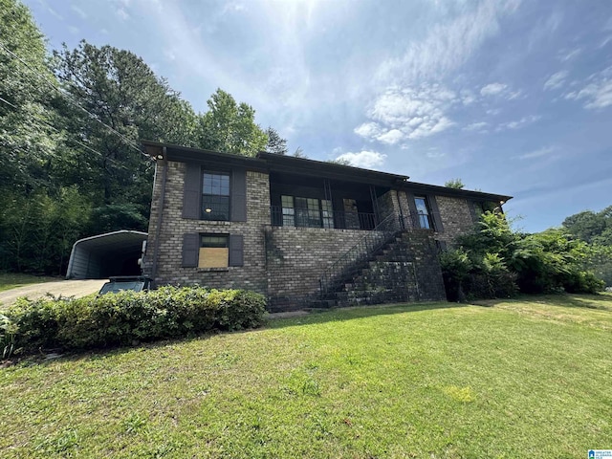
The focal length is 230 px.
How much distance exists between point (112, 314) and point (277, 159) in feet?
24.8

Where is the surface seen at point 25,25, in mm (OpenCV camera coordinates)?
(-20099, -14621, 16359)

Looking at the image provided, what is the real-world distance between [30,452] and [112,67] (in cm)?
2630

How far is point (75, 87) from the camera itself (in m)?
17.9

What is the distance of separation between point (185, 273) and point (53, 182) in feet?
53.6

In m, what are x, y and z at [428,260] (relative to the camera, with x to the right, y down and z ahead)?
(5.14, 1.30, 9.56)

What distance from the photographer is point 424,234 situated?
9.93 metres

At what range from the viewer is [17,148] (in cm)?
1334

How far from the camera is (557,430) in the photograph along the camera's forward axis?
204 centimetres

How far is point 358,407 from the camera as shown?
7.82ft

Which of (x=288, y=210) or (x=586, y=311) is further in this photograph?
(x=288, y=210)

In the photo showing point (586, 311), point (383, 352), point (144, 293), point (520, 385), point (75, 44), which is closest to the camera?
point (520, 385)

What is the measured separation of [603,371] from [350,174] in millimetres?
9453

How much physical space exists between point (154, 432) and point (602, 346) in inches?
274

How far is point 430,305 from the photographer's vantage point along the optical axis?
7.86m

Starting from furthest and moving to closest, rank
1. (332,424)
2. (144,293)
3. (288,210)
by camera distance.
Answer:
(288,210) > (144,293) > (332,424)

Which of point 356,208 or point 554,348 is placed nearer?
point 554,348

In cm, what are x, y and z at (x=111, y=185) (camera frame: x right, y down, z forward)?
(-1543, -353, 1811)

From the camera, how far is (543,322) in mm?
5602

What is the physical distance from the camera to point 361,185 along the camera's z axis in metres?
12.5

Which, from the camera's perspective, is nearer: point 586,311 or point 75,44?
point 586,311

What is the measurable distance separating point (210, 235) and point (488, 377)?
8396 millimetres

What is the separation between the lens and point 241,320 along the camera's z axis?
17.4 feet
